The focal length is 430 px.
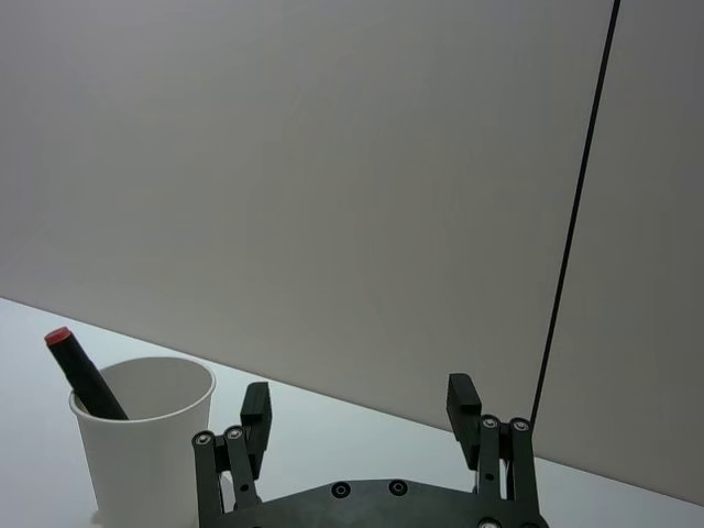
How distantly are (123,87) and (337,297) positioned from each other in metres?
0.37

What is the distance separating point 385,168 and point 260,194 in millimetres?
150

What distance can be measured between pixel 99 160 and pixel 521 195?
52.7 centimetres

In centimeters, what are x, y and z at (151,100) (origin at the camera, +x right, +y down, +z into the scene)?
(-24.0, -19.8, 52.0)

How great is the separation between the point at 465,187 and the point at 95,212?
1.640 feet

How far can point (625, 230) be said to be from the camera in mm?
361

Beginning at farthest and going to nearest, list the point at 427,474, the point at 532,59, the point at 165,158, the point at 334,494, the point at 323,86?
the point at 165,158, the point at 323,86, the point at 427,474, the point at 532,59, the point at 334,494

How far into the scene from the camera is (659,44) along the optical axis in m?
0.33

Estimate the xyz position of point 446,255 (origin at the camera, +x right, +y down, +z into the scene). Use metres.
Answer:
(0.094, -0.009, 0.424)

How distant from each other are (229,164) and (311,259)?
146 mm

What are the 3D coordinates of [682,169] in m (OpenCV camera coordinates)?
(0.262, -0.075, 0.337)

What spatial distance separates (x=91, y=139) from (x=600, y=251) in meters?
0.61

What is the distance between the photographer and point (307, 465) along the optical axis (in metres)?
0.40

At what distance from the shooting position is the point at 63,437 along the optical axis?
0.41 metres

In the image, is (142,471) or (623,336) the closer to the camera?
(142,471)

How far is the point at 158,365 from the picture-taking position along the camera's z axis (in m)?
0.33

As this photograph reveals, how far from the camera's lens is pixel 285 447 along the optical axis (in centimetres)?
41.9

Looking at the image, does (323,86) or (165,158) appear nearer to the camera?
(323,86)

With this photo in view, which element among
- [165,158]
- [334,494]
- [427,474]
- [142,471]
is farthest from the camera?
[165,158]

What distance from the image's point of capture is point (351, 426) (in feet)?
1.50

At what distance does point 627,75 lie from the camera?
13.33 inches

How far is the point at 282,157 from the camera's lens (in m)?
0.47

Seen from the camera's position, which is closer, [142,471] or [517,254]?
[142,471]
